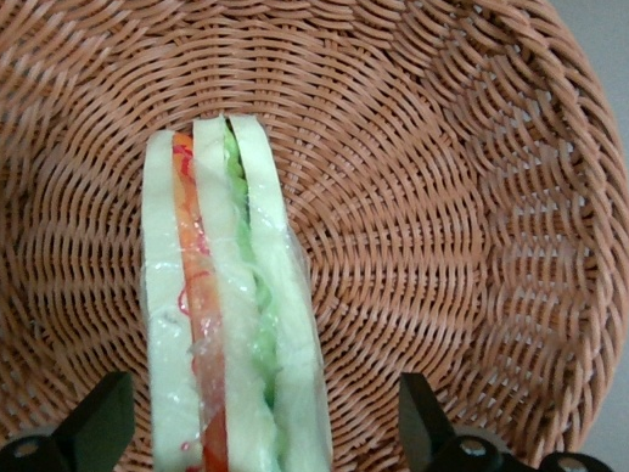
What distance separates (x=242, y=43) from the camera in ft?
0.670

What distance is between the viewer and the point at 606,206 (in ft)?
0.563

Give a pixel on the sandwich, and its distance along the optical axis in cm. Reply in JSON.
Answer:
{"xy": [232, 337], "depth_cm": 13.5}

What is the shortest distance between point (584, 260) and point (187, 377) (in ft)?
0.493

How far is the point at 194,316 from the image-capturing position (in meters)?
0.137

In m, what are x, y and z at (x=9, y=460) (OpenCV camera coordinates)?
(-0.066, 0.049, 0.100)

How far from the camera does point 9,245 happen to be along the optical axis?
214 millimetres

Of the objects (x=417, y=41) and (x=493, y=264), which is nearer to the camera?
(x=417, y=41)

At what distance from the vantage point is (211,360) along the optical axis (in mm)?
131

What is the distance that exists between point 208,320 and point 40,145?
137 mm

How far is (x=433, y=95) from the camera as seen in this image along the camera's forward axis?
8.21 inches

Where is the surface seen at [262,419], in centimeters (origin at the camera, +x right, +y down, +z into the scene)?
(-1.4, 4.9, 12.7)

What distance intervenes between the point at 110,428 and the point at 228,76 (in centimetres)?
14.6

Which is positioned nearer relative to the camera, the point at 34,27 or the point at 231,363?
the point at 231,363

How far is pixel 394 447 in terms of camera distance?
8.96 inches

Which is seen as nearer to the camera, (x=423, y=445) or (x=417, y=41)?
(x=423, y=445)

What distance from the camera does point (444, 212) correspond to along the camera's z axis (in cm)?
21.6

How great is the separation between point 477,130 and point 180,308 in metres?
0.144
